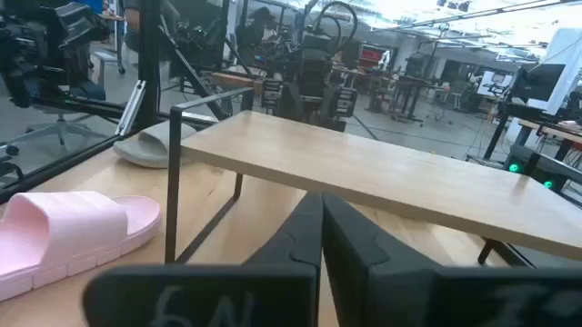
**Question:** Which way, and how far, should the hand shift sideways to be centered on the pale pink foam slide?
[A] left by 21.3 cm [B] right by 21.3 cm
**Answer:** A

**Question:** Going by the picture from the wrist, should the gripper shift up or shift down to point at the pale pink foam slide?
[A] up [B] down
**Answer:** B

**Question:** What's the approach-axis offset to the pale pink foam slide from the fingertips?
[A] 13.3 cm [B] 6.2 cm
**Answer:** A

